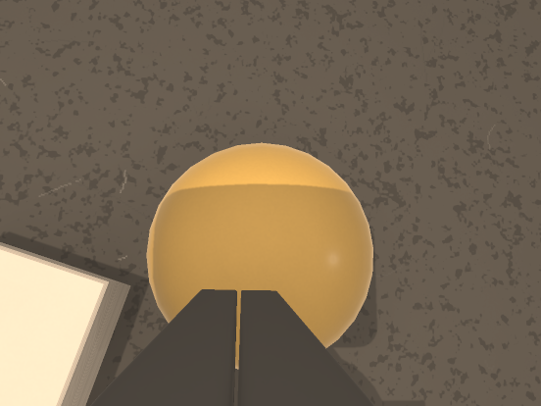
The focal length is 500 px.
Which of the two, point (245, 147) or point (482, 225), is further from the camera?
point (482, 225)

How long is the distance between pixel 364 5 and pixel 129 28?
97 mm

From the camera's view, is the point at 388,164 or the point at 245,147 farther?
the point at 388,164

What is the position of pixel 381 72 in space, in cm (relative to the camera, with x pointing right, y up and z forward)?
(4.6, 5.4, 20.6)

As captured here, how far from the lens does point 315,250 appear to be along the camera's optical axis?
0.394 feet

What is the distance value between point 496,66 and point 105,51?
0.162 m

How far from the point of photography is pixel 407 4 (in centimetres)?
21.3

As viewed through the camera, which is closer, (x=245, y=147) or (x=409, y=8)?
(x=245, y=147)

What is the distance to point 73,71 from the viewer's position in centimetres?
18.6

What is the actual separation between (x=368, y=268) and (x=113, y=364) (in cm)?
9.5

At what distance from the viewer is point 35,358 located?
0.121 m

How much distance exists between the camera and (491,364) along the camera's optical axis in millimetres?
190

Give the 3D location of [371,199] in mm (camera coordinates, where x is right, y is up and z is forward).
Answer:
(39, 1, 195)

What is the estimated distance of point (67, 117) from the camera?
18.2 cm

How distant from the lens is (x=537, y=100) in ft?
0.703

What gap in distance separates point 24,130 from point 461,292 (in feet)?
0.573

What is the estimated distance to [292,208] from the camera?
121 mm

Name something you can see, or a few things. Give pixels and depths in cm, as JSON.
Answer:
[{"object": "block", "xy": [18, 337], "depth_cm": 12.1}, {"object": "ball", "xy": [264, 236], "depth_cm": 11.8}]
